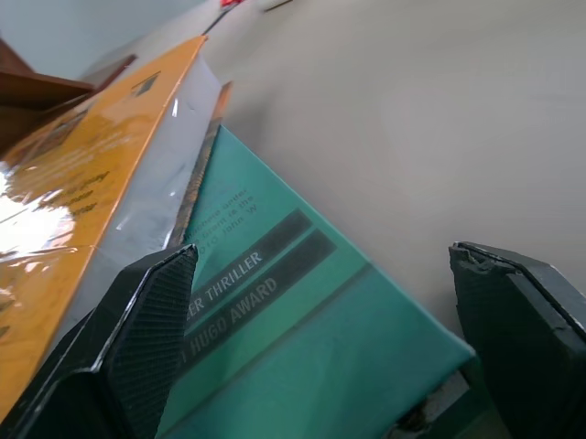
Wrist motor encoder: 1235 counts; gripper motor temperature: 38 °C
Operator: Is it the point at x=241, y=361 or the point at x=117, y=339 that's farther from the camera?
Robot: the point at x=241, y=361
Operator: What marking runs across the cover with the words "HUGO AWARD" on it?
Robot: It has dark bands with lighter lettering on them.
Operator: delta depth the point at x=204, y=113 vs the point at x=211, y=378?
Robot: 8.7 centimetres
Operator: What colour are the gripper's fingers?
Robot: The gripper's fingers are black.
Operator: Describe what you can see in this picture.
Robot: Two black gripper fingers are above a teal book lying next to a thick, shiny orange book on a pale surface.
Operator: depth from camera for the point at x=97, y=208
Robot: 12.3 centimetres
Operator: camera to the thin teal paperback book seen at x=302, y=339 distance pls
Robot: 9.1 centimetres
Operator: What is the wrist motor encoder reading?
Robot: The wrist motor encoder reads 1235 counts.
